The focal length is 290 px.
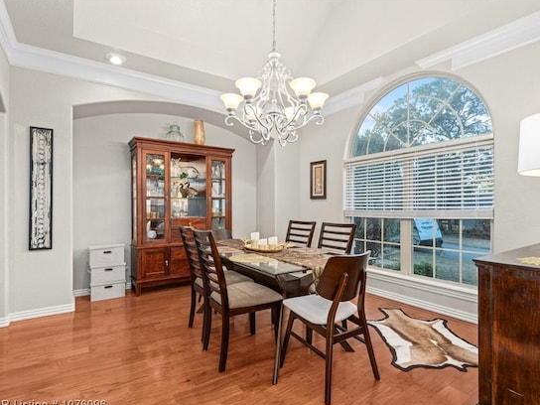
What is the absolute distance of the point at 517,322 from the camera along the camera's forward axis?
1.33 metres

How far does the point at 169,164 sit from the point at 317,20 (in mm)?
2560

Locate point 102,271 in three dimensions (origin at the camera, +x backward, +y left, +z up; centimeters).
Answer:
(-357, 205, -85)

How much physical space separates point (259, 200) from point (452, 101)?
122 inches

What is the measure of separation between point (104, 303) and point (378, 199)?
3563mm

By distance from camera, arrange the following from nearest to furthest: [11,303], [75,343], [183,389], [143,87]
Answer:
[183,389] < [75,343] < [11,303] < [143,87]

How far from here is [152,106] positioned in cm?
387

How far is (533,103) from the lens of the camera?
8.01ft

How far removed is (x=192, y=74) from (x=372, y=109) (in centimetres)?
231

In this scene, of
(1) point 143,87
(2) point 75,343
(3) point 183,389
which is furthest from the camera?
(1) point 143,87

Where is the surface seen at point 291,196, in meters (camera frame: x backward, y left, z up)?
(-4.79, -0.35, 0.10)

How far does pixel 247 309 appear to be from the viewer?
2.14 m

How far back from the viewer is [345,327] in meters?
2.51

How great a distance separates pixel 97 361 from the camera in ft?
7.08

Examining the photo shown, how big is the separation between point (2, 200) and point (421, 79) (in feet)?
14.8

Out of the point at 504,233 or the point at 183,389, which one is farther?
the point at 504,233

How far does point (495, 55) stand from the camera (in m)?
2.66

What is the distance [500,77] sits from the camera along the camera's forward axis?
8.65ft

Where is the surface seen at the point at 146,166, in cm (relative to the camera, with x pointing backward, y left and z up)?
(-382, 161, 47)

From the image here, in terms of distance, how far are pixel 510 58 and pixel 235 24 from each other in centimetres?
269

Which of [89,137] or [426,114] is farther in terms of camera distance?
[89,137]

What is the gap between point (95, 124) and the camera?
391cm
